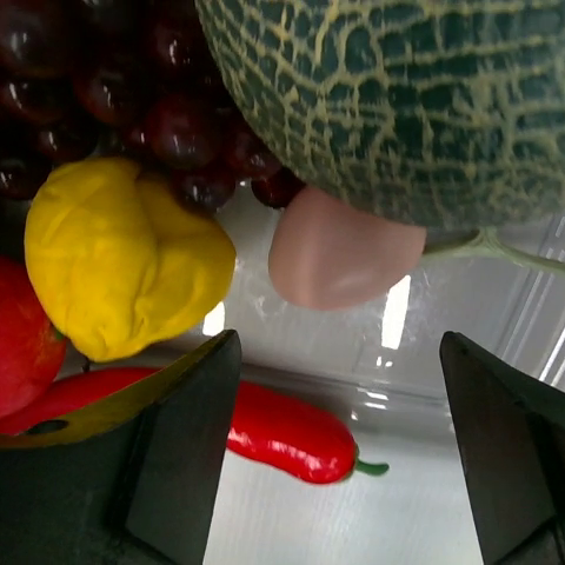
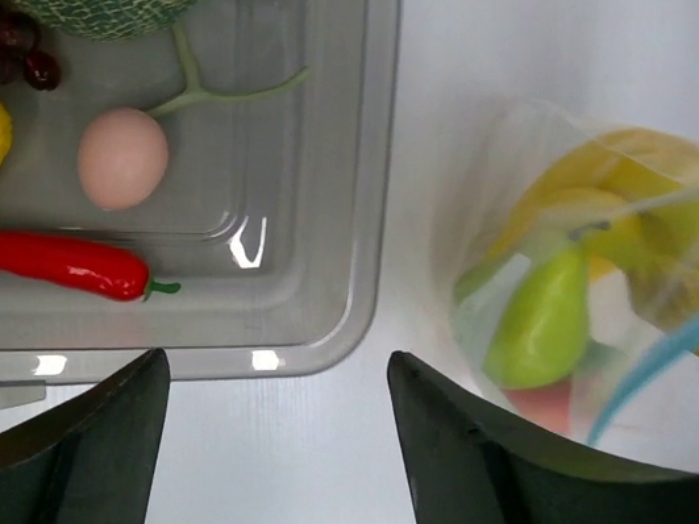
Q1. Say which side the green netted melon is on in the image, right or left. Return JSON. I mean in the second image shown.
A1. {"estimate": "left"}

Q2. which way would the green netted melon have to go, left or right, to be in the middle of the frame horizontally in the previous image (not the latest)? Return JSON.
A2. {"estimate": "left"}

